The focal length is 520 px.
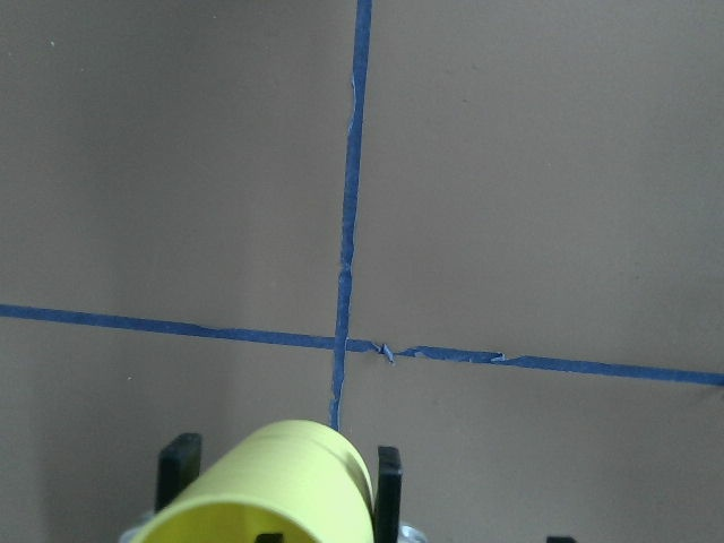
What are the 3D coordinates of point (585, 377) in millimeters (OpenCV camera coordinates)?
(171, 83, 403)

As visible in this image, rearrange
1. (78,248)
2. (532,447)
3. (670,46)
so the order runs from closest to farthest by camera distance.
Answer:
(670,46) < (78,248) < (532,447)

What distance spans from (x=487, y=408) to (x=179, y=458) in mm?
290

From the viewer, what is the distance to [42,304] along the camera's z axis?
0.404 meters

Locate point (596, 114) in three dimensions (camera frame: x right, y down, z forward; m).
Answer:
(0.160, -0.107, 0.359)

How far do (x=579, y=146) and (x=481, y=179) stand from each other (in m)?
0.071

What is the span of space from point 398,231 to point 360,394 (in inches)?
5.23

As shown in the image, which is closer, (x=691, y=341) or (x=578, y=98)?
(x=578, y=98)

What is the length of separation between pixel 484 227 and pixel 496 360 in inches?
4.05

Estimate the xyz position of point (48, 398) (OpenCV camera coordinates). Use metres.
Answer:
(-0.255, 0.104, 0.422)

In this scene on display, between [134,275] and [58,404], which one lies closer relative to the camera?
[134,275]

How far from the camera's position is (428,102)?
36.1 centimetres

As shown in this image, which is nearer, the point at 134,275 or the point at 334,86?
the point at 334,86

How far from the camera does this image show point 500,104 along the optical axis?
0.360 metres

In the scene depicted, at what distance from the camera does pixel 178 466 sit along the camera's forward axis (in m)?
0.172

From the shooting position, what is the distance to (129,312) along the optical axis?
1.323 feet

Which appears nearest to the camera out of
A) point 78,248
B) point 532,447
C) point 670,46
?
point 670,46

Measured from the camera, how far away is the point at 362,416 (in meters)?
0.417

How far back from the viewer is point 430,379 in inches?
16.05

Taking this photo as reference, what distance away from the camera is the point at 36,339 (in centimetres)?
41.1

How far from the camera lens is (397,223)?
15.00 inches

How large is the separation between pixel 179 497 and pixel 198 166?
0.270m

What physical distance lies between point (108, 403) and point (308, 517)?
0.335 m
